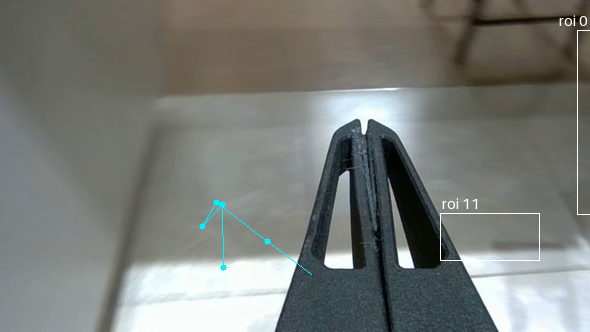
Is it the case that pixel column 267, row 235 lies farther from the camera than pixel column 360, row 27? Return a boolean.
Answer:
false
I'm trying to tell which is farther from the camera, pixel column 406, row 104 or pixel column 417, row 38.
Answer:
pixel column 417, row 38
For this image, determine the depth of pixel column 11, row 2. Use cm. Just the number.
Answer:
53
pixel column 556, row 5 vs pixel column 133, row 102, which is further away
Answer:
pixel column 556, row 5
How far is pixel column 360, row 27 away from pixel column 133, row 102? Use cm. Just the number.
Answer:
90
